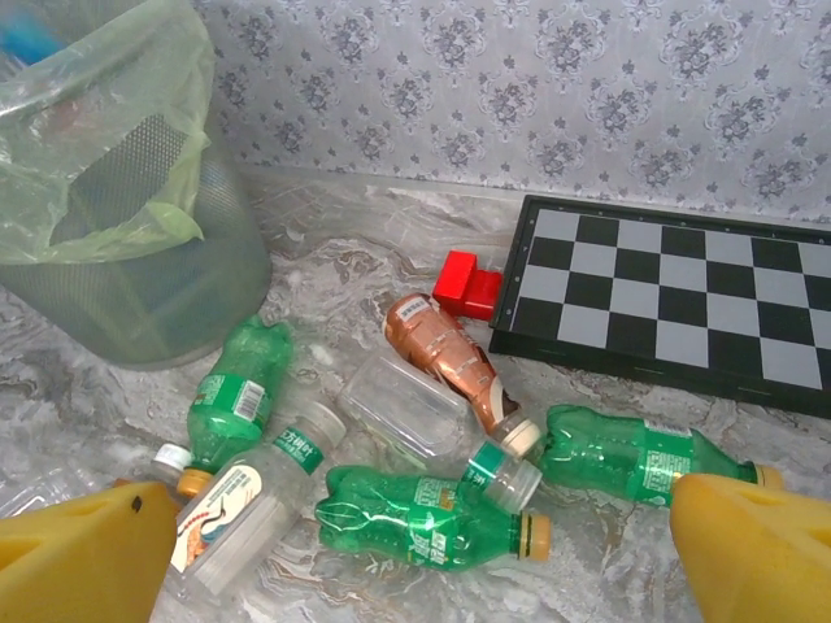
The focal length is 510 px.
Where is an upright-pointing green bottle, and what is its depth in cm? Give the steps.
Pixel: (229, 414)
Edges: (196, 395), (267, 422)
Size in pixels = sqrt((267 - 196)**2 + (422 - 395)**2) = 76 px
Physical size ~ 6.1 cm
Distance = focal length * physical size / size in pixels = 510 * 6.1 / 76 = 40.9 cm
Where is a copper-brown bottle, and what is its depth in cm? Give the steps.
Pixel: (420, 330)
Edges: (394, 306), (539, 436)
Size in pixels = sqrt((539 - 394)**2 + (436 - 306)**2) = 195 px
Physical size ~ 16.0 cm
Distance = focal length * physical size / size in pixels = 510 * 16.0 / 195 = 41.8 cm
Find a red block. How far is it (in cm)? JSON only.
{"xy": [465, 291], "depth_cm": 49.4}
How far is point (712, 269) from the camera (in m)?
0.460
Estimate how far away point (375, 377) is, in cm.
39.8
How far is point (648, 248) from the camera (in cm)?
48.3
